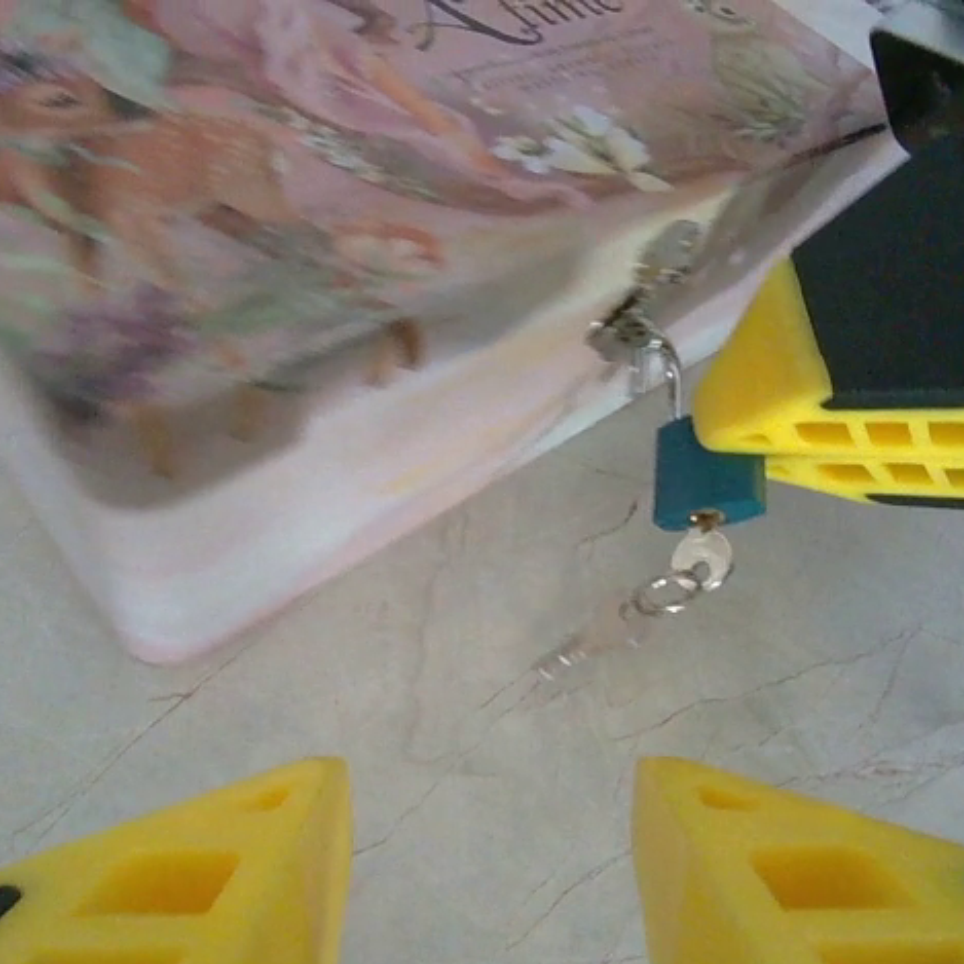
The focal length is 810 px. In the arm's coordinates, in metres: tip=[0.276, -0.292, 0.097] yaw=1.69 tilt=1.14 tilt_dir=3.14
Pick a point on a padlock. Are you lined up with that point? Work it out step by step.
Padlock: pixel (706, 490)
Spot straight below the gripper: (384, 929)
Offset right in the image ≈ 0.056 m
Offset up in the image ≈ 0.078 m
Image right, in the arm's axes = (cos(yaw), sin(yaw)) = (cos(1.69), sin(1.69)) = (-0.119, 0.993)
Image up, in the arm's axes = (-sin(yaw), cos(yaw)) = (-0.993, -0.119)
Move = offset right × image right + offset up × image up = 0.056 × (-0.119, 0.993) + 0.078 × (-0.993, -0.119) = (-0.084, 0.046) m
Target = tip + move = (0.276, -0.292) + (-0.084, 0.046) = (0.192, -0.246) m
Distance to move = √((-0.084)² + 0.046²) = 0.096 m
Lined up (within 0.02 m)? 0.096 ≥ 0.02, so no
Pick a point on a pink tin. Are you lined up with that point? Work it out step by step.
Pink tin: pixel (251, 309)
Spot straight below the gripper: (384, 929)
Offset right in the image ≈ -0.039 m
Offset up in the image ≈ 0.067 m
Image right, in the arm's axes = (cos(yaw), sin(yaw)) = (cos(1.69), sin(1.69)) = (-0.119, 0.993)
Image up, in the arm's axes = (-sin(yaw), cos(yaw)) = (-0.993, -0.119)
Move = offset right × image right + offset up × image up = -0.039 × (-0.119, 0.993) + 0.067 × (-0.993, -0.119) = (-0.062, -0.047) m
Target = tip + move = (0.276, -0.292) + (-0.062, -0.047) = (0.214, -0.339) m
Distance to move = √((-0.062)² + (-0.047)²) = 0.078 m
Lined up (within 0.02 m)? 0.078 ≥ 0.02, so no
